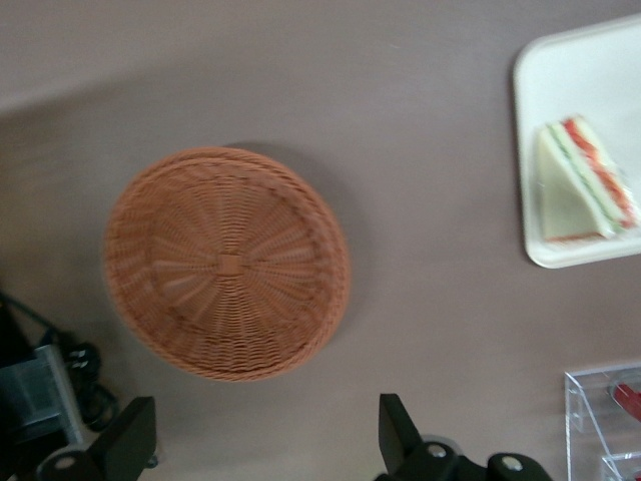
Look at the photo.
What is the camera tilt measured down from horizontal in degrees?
74
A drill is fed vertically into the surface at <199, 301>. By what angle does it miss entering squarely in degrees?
1
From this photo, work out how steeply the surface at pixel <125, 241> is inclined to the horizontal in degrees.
60
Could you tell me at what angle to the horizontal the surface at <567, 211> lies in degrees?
89
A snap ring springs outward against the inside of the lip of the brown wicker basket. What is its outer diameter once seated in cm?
27.4
